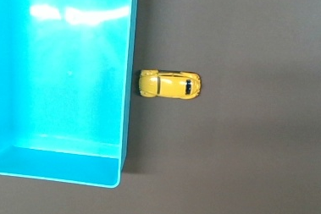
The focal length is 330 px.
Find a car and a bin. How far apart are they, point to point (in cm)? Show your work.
Car: at (170, 85), depth: about 55.2 cm
Bin: at (129, 60), depth: about 52.7 cm
Offset across the image: about 7.5 cm
Depth offset = 55.2 - 52.7 = 2.5 cm
Total distance = sqrt(offset across the image^2 + depth offset^2) = sqrt(7.5^2 + 2.5^2) = 7.9 cm
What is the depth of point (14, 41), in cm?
57.5
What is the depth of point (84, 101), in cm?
59.8
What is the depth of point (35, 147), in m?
0.621
